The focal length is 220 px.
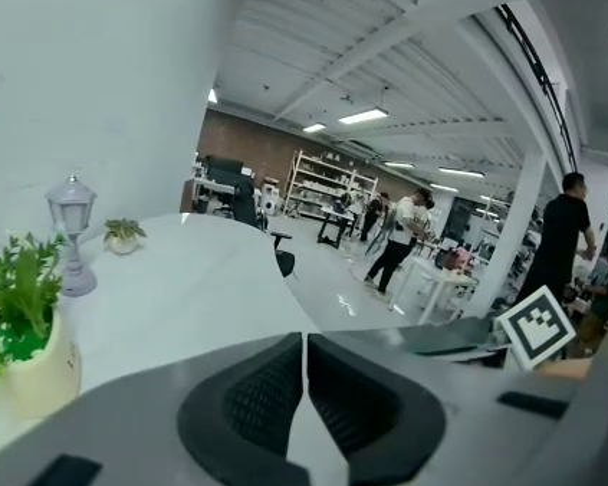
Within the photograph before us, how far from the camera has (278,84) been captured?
333.8 centimetres

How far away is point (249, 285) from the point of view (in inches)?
19.56

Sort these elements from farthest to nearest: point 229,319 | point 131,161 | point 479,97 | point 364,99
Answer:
point 364,99 > point 479,97 > point 131,161 > point 229,319

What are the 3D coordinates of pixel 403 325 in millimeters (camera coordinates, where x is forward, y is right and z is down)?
(2417, 1183, 1007)

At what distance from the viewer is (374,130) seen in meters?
4.103

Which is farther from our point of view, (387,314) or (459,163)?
(459,163)

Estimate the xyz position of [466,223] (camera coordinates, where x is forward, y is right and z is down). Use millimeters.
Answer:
(4212, 3655, -385)

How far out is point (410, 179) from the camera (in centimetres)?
477.7

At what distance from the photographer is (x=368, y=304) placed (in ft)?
8.937

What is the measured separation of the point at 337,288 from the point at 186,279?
8.605 feet

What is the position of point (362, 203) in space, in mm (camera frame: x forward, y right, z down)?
(4599, 1291, -858)

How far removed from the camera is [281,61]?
97.65 inches

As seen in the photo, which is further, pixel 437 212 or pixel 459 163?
pixel 437 212

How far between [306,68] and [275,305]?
3.382m

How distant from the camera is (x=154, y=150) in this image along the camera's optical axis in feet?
2.453

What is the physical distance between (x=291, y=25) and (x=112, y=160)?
8.024ft

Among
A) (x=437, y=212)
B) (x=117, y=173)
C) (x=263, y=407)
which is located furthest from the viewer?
(x=437, y=212)

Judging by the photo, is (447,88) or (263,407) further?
(447,88)

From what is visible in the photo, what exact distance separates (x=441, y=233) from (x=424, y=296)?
2.061 meters

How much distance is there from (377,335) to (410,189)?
4.215 metres

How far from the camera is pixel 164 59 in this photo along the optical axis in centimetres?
52.2

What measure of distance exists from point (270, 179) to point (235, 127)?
1509mm

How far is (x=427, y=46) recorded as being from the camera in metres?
1.436
